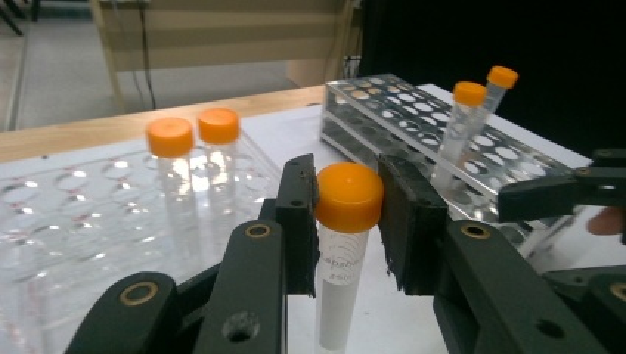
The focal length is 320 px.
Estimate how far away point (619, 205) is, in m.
0.170
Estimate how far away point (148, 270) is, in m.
0.184
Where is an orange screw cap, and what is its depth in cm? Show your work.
Position in the image: (470, 92)
Opposite edges: (469, 81), (469, 105)
Apparent size = 105 - 81 = 24 px
True size: about 1.8 cm
Depth = focal length * true size / apparent size = 320 * 1.8 / 24 = 24.0 cm
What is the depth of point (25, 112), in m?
1.592
